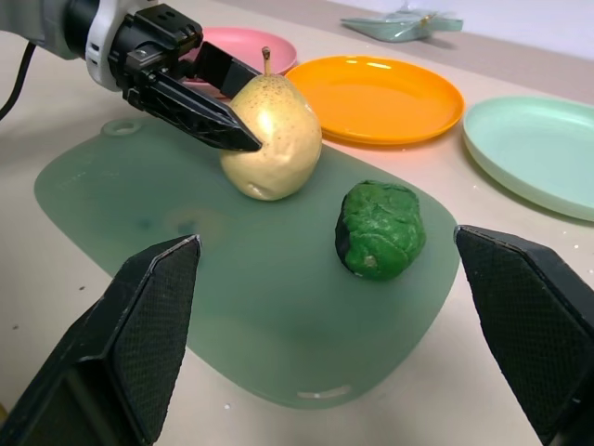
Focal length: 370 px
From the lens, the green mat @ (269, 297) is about 21.5 cm away.
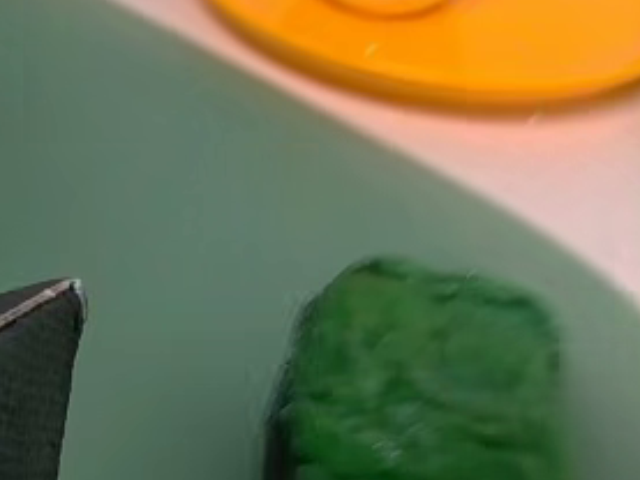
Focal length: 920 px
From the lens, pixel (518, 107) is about 28.7 cm away.
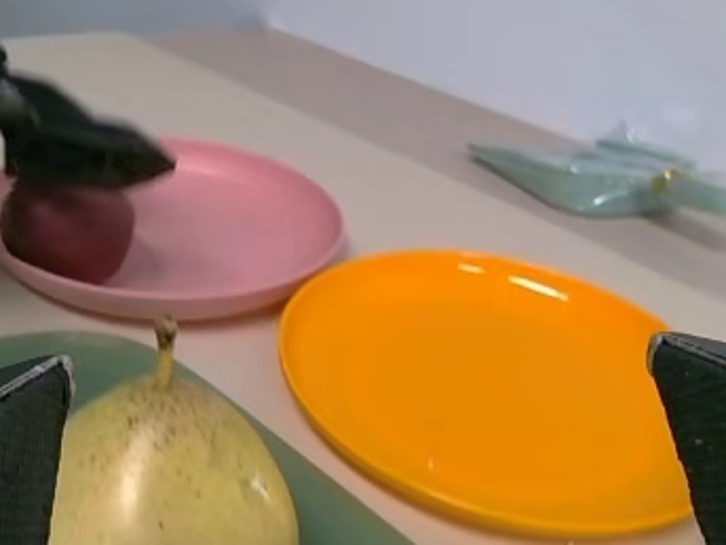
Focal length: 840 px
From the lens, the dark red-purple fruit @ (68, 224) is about 36.7 cm away.
